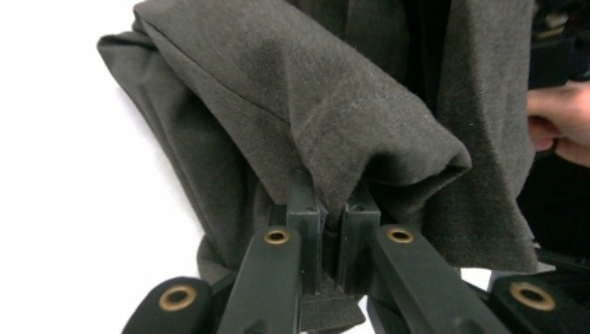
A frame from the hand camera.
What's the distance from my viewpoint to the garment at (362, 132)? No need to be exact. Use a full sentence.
Along the camera's viewing axis, the garment at (362, 132) is 8 cm out.
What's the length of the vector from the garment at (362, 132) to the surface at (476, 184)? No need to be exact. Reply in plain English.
Straight-line distance, the garment at (362, 132) to the surface at (476, 184): 4 cm.
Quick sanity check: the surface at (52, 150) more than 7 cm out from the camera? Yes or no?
yes
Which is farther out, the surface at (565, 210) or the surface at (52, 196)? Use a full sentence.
Seen from the camera, of the surface at (565, 210) and the surface at (52, 196) the further one is the surface at (565, 210).
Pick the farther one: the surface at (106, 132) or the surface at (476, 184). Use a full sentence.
Of the pair the surface at (106, 132) and the surface at (476, 184), the one farther out is the surface at (106, 132).
